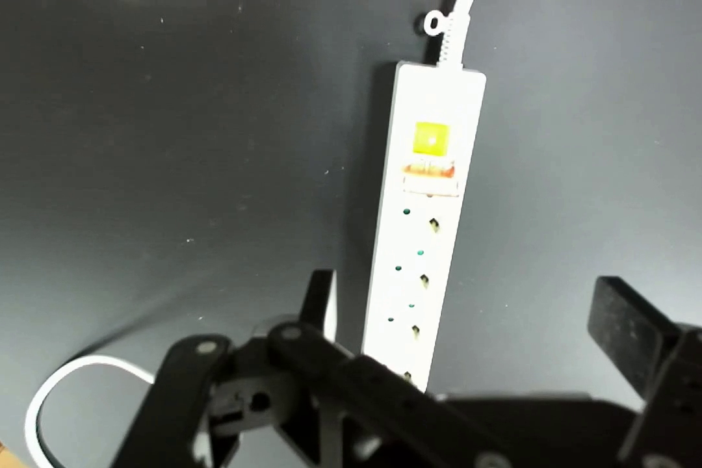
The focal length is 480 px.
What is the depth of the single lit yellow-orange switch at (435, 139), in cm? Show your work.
Physical size ≈ 2.0 cm
Endpoints: (415, 137), (448, 141)
Apparent size = sqrt((448 - 415)^2 + (141 - 137)^2) = 33 px
Distance = focal length * physical size / apparent size = 480 * 2.0 / 33 = 29.1 cm
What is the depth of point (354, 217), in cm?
33.8
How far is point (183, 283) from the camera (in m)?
0.36
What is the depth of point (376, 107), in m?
0.31
